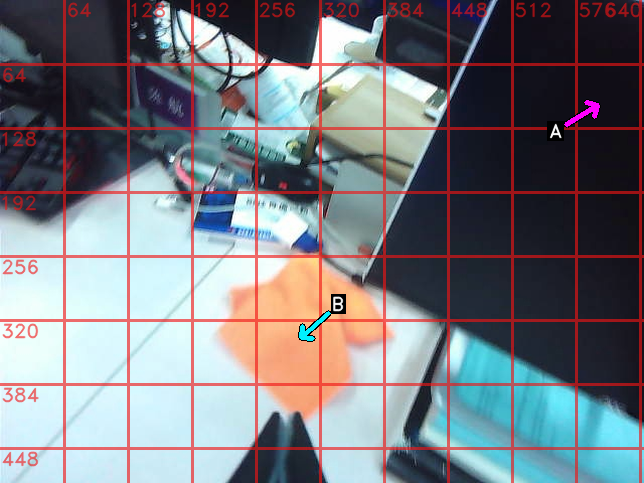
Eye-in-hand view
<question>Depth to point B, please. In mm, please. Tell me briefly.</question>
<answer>589 millimetres.</answer>
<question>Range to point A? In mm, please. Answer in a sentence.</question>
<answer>The camera is 268 millimetres from point A.</answer>
